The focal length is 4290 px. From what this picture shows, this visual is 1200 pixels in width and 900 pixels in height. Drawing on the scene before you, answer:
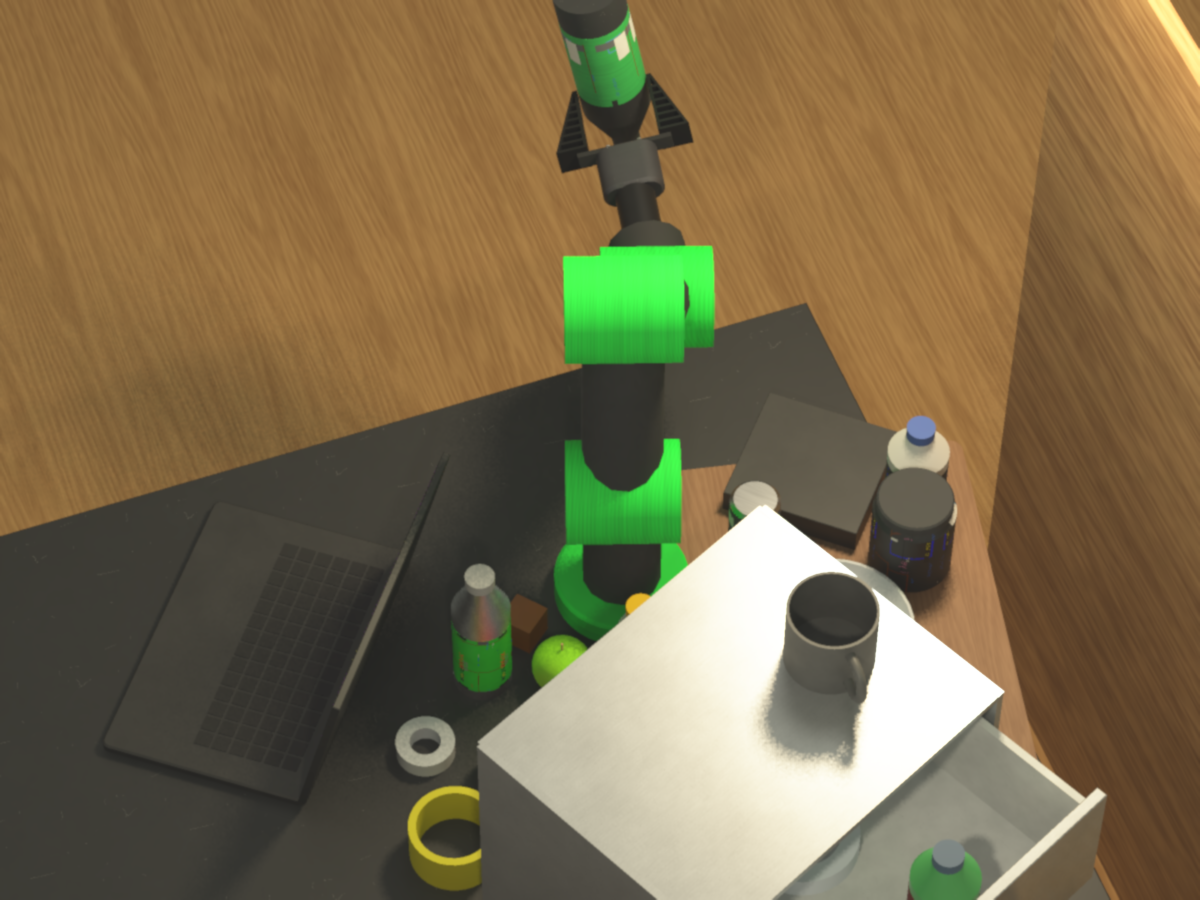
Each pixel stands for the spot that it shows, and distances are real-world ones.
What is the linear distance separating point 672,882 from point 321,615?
0.70 metres

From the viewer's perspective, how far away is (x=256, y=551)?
4.50 metres

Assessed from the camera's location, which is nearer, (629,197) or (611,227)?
(629,197)

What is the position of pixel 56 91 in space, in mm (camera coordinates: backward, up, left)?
(-5928, 496, 752)

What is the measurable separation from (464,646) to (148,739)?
0.34 m

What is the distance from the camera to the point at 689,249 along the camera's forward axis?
4.42 meters

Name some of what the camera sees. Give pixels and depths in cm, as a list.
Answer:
- bottle (605,65): 455.6 cm
- box (815,467): 454.2 cm

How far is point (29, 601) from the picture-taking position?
176.13 inches

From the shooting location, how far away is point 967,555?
4512 mm

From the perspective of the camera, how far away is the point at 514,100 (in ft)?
19.43

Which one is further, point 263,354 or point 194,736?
point 263,354

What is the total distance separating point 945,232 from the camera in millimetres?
5782

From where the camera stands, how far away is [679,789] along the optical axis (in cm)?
395.2

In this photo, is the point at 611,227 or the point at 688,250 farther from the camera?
the point at 611,227

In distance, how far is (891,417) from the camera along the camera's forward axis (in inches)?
220.25

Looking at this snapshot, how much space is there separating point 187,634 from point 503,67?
67.34 inches

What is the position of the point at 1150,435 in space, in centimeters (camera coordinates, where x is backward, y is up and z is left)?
(-459.0, 1.6, -58.9)

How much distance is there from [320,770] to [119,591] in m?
0.31
